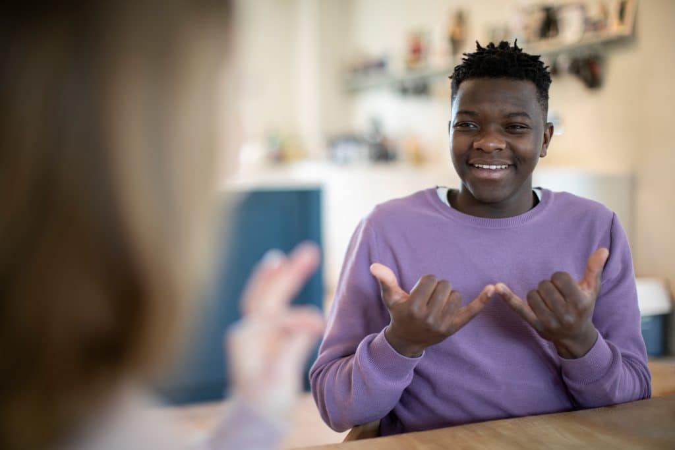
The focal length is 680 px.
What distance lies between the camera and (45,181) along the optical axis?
1.27ft

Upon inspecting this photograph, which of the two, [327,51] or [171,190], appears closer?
[171,190]

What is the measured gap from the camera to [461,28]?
408 cm

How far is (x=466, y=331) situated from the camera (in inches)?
43.7

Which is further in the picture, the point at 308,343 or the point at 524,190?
the point at 524,190

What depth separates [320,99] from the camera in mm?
5988

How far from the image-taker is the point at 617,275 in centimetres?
115

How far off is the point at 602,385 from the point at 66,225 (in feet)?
2.80

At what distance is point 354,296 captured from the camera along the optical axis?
3.76 feet

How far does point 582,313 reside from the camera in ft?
3.06

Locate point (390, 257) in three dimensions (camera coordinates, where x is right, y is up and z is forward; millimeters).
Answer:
(91, -56, 1169)

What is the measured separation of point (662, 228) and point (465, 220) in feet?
6.12

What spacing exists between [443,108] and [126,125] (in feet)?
13.6

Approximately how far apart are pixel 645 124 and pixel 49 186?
284cm

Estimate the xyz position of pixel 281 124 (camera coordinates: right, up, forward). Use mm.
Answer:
(-540, 971, 6586)

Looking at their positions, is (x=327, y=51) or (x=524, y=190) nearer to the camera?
(x=524, y=190)

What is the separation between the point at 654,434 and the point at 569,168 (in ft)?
8.21

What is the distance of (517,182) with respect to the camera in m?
1.17

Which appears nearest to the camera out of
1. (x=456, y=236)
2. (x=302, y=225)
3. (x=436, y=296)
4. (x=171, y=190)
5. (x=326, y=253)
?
(x=171, y=190)

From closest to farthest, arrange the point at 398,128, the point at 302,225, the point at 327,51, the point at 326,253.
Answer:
1. the point at 302,225
2. the point at 326,253
3. the point at 398,128
4. the point at 327,51

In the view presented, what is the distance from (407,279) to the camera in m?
1.15

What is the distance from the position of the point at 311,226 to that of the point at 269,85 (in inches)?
158

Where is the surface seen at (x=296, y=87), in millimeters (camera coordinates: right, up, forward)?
(-396, 1325, 6535)
